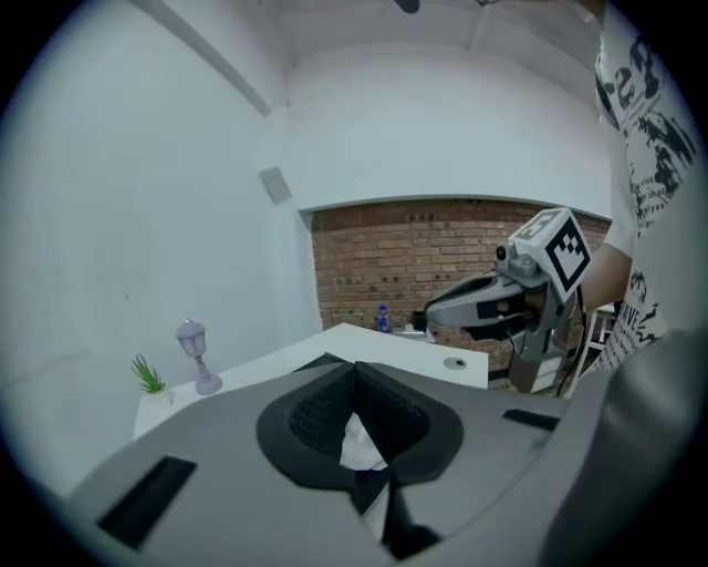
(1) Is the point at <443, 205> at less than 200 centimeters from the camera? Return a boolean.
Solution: true
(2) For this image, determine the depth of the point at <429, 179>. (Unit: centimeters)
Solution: Approximately 100.6 centimeters.
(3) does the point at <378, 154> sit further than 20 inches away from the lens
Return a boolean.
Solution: true
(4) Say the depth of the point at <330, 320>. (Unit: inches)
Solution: It's 55.7 inches away.
